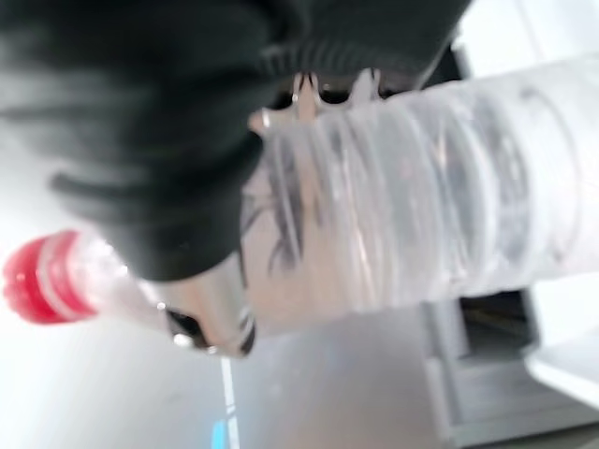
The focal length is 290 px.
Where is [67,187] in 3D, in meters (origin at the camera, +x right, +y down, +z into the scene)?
(-0.046, -0.010, 0.061)

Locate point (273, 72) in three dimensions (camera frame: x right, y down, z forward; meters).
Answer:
(-0.003, -0.034, 0.061)

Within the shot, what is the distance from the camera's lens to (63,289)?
0.386 feet

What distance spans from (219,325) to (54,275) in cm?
8.0

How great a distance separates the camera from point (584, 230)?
0.089m

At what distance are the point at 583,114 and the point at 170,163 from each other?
0.114 metres

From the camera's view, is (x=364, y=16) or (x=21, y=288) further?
(x=21, y=288)

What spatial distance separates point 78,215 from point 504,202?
11.4 centimetres

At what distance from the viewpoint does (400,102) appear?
98mm

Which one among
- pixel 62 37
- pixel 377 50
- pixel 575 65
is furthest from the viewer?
pixel 575 65

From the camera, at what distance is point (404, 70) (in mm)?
76

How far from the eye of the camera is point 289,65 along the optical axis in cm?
6.3

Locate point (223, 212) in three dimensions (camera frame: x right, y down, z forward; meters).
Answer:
(-0.014, -0.006, 0.066)

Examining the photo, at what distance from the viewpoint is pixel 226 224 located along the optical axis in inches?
2.70

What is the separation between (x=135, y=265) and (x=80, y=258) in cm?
5.3

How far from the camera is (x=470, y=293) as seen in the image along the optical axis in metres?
0.094

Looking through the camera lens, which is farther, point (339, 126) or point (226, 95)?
point (339, 126)

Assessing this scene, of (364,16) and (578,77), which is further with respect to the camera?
(578,77)

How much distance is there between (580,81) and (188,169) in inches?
4.52

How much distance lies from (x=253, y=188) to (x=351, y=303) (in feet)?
0.196

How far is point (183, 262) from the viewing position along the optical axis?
67mm

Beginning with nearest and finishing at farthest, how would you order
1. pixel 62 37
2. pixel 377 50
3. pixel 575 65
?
pixel 62 37, pixel 377 50, pixel 575 65

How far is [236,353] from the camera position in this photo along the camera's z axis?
9.8 centimetres
